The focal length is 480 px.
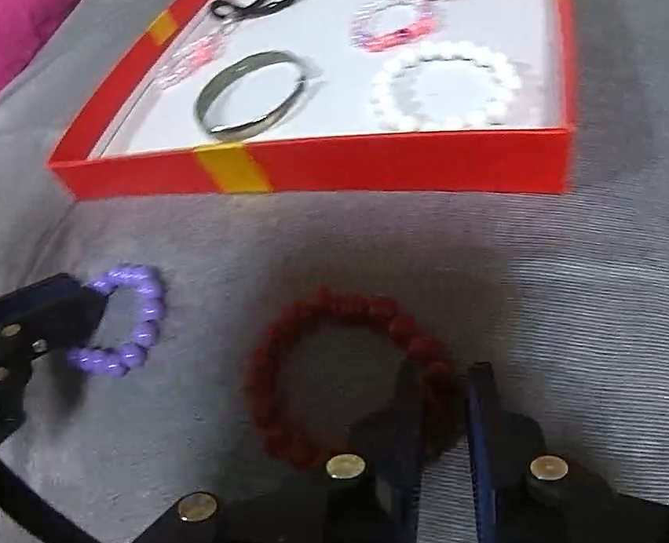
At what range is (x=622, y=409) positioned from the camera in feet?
0.367

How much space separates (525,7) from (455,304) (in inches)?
7.30

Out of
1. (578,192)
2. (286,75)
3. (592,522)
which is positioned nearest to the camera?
(592,522)

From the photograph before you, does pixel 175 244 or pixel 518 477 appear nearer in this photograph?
pixel 518 477

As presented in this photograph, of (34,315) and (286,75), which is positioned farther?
(286,75)

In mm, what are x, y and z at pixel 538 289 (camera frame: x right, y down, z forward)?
(62, 6, 139)

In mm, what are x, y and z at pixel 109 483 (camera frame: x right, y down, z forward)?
(-87, 77, 153)

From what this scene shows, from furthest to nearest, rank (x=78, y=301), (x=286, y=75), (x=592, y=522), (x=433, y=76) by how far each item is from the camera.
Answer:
(x=286, y=75)
(x=433, y=76)
(x=78, y=301)
(x=592, y=522)

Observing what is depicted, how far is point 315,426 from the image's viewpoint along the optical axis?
139mm

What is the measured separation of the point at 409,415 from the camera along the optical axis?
97 millimetres

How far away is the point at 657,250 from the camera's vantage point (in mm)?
132

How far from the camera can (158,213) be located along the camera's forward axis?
217 mm

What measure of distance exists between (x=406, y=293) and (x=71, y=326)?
0.441 feet

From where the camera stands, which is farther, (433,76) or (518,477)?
(433,76)

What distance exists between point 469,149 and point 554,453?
0.319ft

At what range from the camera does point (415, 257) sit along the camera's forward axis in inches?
6.29

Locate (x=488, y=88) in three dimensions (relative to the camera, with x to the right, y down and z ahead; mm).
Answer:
(64, -79, 188)

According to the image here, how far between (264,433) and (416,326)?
0.187 ft

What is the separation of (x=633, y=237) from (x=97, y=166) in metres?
0.237

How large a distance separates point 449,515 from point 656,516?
6.5 cm

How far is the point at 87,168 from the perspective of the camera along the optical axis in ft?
0.734

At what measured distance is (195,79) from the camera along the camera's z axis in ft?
0.901

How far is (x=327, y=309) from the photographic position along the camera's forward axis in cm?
15.6
